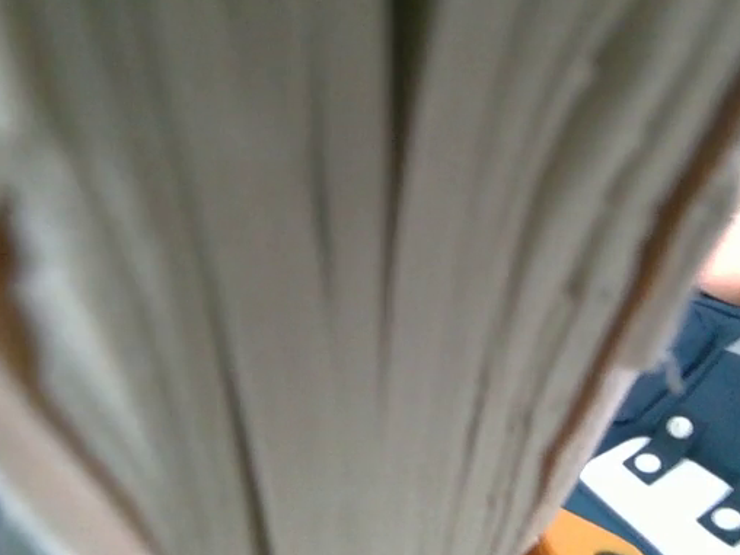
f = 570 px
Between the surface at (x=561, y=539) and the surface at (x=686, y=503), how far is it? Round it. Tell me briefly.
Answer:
Roughly 34cm in a straight line.
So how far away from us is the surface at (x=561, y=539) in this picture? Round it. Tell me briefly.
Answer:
Depth: 7cm.
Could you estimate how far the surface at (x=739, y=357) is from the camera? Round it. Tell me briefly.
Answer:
Approximately 41cm.
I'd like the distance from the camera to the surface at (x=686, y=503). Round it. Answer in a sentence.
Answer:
The camera is 34cm from the surface at (x=686, y=503).
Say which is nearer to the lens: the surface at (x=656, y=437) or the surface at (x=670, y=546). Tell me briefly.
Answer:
Should be the surface at (x=670, y=546).
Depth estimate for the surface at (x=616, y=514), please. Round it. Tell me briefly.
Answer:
Roughly 35cm from the viewpoint.
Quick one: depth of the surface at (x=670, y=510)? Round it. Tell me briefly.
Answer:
34cm or so.
